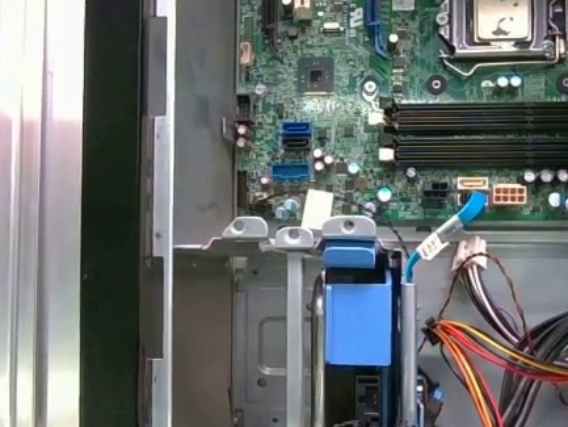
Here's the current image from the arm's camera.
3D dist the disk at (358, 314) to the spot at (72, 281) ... 25.2 centimetres
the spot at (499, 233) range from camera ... 30.3 centimetres
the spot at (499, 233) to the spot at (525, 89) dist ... 8.6 centimetres
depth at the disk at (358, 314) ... 16.7 centimetres
